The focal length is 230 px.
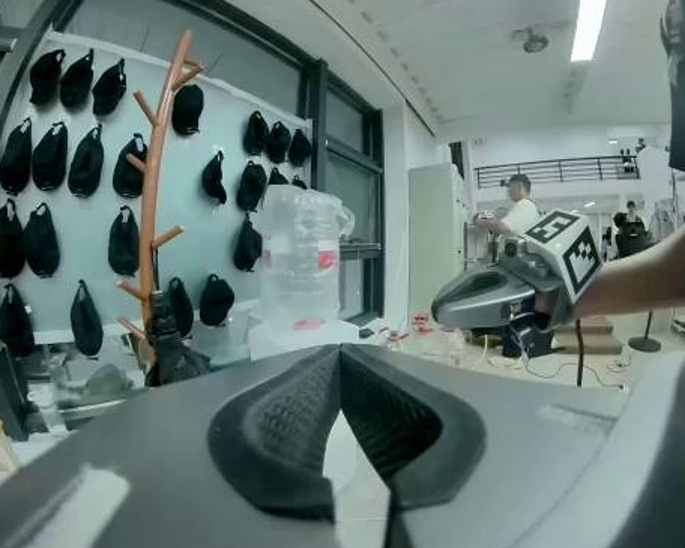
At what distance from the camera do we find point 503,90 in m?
1.78

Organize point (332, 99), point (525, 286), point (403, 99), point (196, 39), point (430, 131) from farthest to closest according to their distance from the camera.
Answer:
point (430, 131) → point (403, 99) → point (332, 99) → point (196, 39) → point (525, 286)

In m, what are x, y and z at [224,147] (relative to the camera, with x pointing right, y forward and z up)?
(-0.625, 0.986, 0.640)

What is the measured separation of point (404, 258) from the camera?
2069mm

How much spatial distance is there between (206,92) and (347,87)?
1358 mm

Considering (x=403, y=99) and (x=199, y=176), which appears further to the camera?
(x=403, y=99)

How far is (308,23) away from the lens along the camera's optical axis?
3.085 feet

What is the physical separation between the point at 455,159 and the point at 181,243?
627.6 centimetres

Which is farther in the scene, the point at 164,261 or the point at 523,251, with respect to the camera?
the point at 164,261

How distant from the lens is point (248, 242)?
1.12m

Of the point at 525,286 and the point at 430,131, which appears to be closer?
the point at 525,286

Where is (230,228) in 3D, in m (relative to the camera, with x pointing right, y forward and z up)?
(-0.587, 1.099, 0.222)

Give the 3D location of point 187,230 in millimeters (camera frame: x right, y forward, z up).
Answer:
(-725, 923, 180)

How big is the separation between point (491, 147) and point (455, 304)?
6734 mm

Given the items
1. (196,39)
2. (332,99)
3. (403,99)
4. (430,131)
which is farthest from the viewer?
(430,131)

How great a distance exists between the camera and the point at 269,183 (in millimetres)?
1192

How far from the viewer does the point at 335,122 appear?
1.72m

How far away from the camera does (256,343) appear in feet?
2.52

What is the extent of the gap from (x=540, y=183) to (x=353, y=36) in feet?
17.82

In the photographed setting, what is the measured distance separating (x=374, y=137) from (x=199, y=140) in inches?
70.93

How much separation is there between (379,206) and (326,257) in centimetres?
157.9

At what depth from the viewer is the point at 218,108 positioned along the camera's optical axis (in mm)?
905

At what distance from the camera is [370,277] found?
2.24 metres
